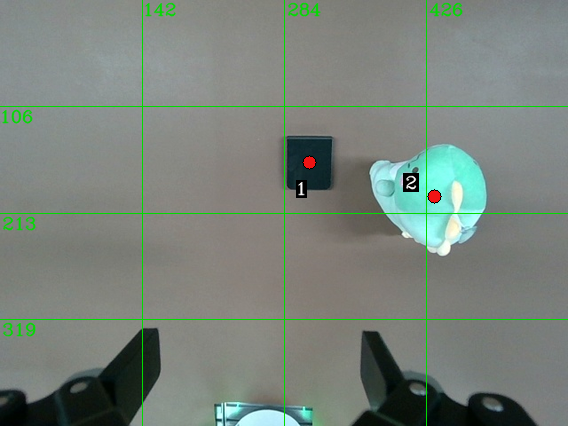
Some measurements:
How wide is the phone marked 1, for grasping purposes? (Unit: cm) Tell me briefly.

Best guess: 7.5 centimeters.

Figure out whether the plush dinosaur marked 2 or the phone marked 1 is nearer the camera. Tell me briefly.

Going with the plush dinosaur.

